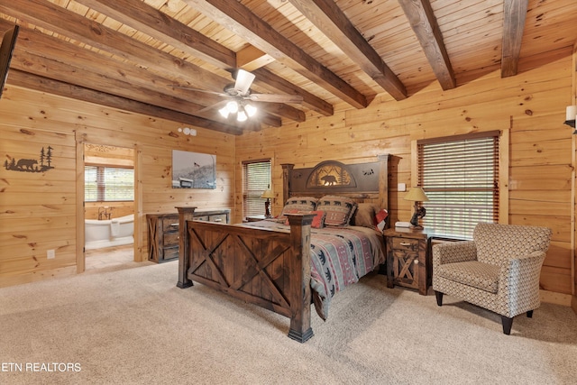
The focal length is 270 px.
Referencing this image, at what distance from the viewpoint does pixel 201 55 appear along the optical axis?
2738mm

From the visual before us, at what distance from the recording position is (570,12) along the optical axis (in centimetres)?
235

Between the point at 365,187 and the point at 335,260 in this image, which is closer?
the point at 335,260

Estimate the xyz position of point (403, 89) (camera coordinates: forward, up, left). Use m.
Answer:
(3.89, 1.48, -1.66)

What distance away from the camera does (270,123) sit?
17.7 feet

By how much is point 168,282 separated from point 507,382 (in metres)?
3.58

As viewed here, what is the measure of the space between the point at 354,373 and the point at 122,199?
25.4ft

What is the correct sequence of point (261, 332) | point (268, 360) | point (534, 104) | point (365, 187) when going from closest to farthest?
point (268, 360), point (261, 332), point (534, 104), point (365, 187)

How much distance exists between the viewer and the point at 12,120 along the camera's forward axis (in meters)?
3.58

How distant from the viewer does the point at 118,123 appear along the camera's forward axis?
453 cm

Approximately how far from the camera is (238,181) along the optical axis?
6273 millimetres

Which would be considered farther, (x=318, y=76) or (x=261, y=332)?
(x=318, y=76)

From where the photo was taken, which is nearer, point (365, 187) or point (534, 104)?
point (534, 104)

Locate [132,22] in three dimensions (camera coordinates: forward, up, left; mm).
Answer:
(2184, 1374, 1268)

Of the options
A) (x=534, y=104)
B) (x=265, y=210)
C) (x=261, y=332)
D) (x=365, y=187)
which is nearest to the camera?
(x=261, y=332)

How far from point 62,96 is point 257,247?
12.4 ft

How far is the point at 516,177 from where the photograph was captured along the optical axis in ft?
10.4

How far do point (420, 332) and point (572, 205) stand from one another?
7.28 ft

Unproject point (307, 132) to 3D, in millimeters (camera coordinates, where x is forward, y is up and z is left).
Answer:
(5152, 1155, -371)

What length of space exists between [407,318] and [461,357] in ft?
2.04

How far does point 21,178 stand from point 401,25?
5.03 meters

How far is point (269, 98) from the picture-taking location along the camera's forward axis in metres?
3.01

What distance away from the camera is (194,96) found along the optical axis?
414cm
